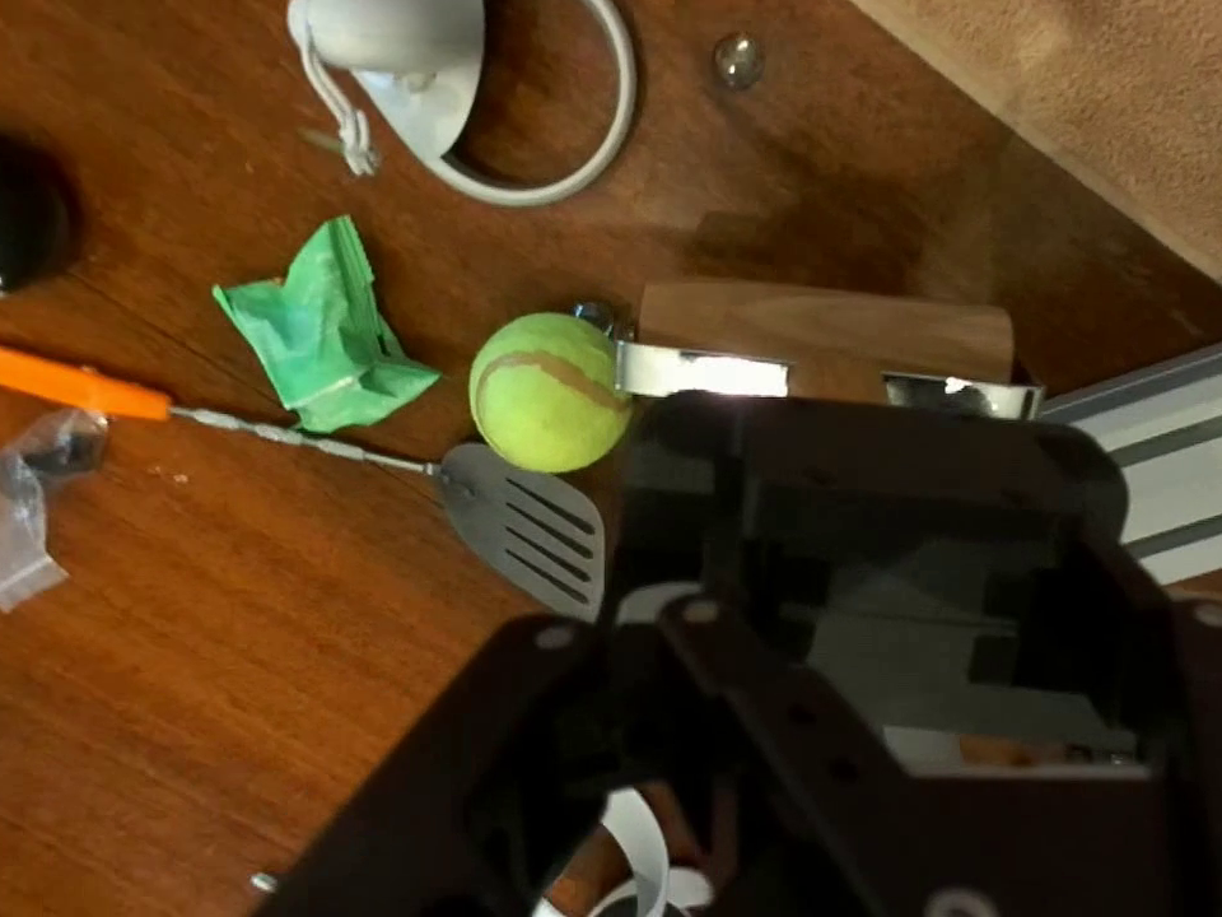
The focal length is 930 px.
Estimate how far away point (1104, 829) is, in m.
0.089
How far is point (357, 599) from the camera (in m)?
0.439
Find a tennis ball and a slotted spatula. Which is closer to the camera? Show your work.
Tennis ball: at (547, 405), depth ≈ 34.6 cm
Slotted spatula: at (526, 520), depth ≈ 40.3 cm
Compare the depths: 34.6 < 40.3
Closer: tennis ball
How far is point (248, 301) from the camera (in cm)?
37.6
